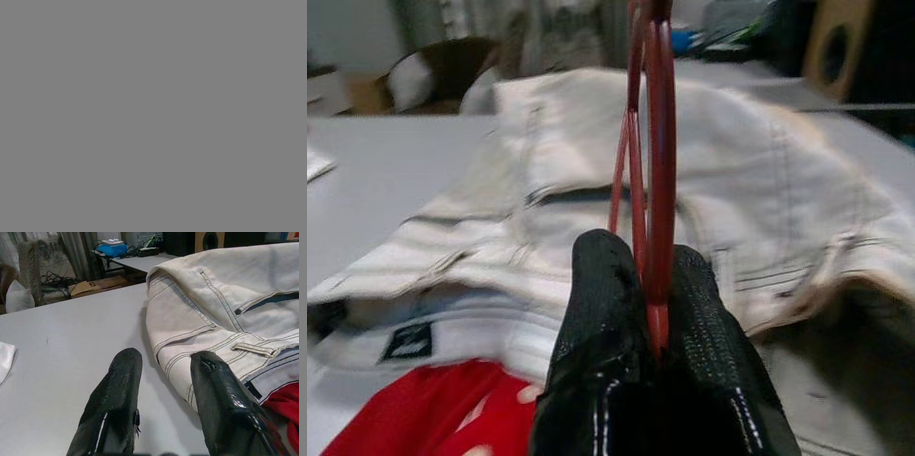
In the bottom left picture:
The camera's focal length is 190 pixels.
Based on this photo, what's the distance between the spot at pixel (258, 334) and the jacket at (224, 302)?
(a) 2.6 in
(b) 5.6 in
a
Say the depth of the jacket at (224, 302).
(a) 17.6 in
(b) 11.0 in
b
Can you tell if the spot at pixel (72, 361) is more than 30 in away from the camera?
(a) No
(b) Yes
a
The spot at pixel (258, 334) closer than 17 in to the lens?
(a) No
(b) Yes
b
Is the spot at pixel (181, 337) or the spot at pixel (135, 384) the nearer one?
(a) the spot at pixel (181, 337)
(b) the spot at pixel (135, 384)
b
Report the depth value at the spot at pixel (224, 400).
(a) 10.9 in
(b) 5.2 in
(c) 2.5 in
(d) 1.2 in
c
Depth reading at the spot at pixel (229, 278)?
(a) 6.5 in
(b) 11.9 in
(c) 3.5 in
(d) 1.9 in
b
